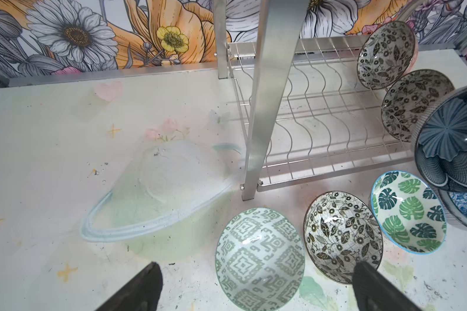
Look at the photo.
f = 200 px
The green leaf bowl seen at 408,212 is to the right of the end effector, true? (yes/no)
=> yes
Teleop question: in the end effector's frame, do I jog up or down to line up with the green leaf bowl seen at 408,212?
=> down
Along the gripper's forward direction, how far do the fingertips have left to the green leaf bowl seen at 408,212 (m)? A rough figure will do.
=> roughly 0.21 m
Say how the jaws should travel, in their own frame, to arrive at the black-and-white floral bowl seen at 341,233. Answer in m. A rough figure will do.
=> 0.14 m right / 0.16 m down / 0.18 m forward
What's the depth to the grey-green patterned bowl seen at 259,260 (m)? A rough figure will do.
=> roughly 0.30 m
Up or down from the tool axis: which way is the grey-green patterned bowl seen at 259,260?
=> down
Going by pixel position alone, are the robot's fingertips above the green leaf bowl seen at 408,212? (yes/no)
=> no
